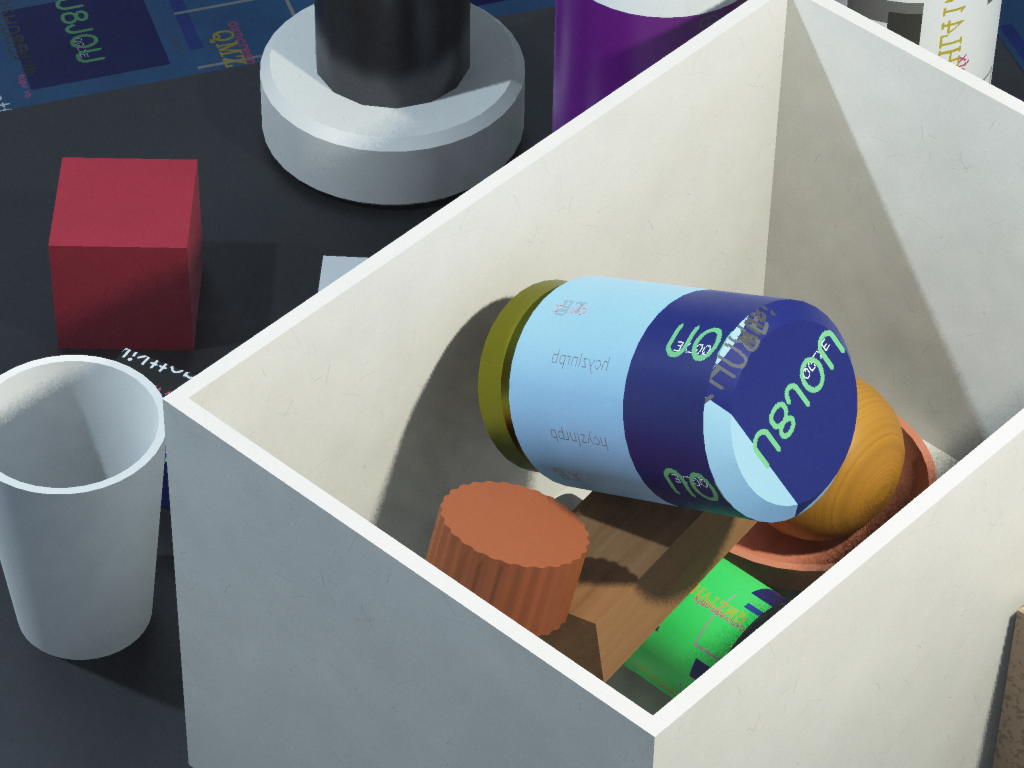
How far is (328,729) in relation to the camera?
3.733 feet

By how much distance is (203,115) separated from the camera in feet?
4.84

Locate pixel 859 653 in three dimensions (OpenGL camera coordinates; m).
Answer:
(0.105, -0.081, -1.087)

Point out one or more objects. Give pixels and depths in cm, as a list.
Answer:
- jar (671, 394): 111.8 cm
- block (126, 253): 133.8 cm

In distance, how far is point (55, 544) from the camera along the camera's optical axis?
3.953ft

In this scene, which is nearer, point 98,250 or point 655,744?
point 655,744

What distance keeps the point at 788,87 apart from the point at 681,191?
2.22 inches

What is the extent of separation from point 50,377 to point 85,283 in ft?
0.39

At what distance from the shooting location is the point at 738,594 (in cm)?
120.5

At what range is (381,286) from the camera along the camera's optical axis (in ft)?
3.79

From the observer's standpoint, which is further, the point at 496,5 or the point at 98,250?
the point at 496,5

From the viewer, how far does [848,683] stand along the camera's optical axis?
1.09 meters

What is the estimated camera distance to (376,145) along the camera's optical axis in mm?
1411

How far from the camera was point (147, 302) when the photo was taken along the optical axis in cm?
135.5

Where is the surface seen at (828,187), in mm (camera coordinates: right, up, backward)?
(114, 71, -1301)

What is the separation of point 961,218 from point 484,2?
5.135ft

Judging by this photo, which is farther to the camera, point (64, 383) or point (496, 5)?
point (496, 5)

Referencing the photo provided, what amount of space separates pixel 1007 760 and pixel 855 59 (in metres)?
0.25
